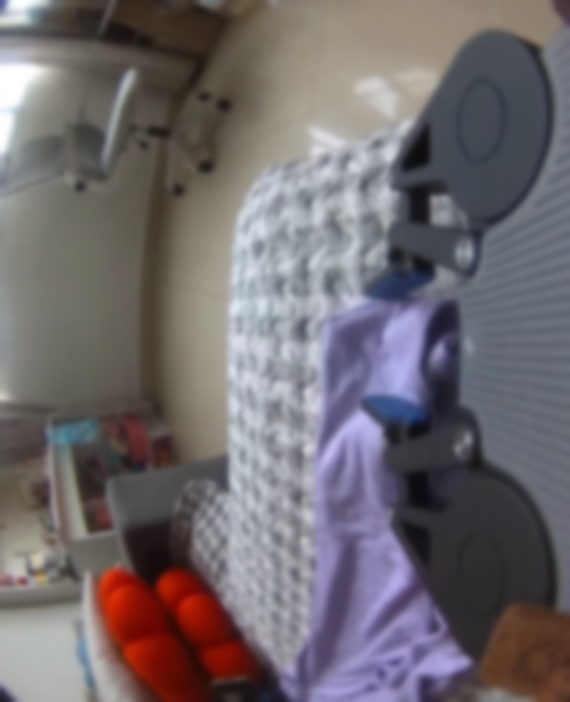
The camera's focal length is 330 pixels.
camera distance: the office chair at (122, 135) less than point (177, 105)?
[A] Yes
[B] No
A
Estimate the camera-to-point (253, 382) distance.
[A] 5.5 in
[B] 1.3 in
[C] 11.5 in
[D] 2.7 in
C
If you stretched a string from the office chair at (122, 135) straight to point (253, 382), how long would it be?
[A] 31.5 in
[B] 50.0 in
B
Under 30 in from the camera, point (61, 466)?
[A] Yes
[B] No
B
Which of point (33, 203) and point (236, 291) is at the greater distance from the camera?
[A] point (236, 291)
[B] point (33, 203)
B
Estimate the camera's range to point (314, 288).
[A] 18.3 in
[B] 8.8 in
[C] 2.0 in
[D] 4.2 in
B
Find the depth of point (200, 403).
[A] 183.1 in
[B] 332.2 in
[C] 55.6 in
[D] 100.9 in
C
